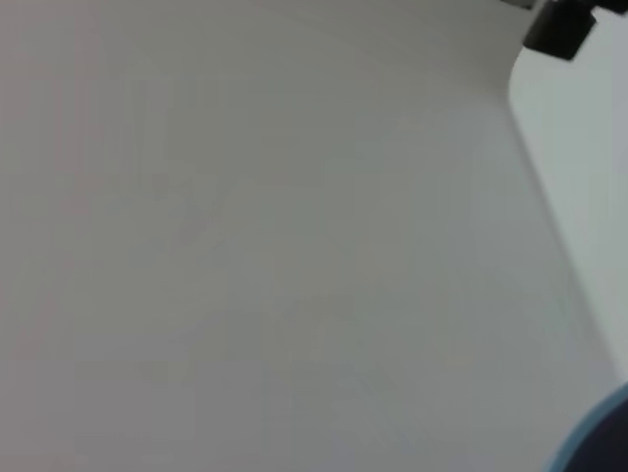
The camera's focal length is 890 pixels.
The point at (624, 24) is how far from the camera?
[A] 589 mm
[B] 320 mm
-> A
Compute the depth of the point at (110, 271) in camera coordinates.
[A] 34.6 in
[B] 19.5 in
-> B
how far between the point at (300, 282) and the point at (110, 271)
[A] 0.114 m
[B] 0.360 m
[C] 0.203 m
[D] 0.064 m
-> A
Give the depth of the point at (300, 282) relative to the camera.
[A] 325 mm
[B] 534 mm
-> B
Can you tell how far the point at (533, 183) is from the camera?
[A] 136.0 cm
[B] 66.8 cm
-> B
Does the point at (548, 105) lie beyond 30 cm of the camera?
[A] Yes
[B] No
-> A
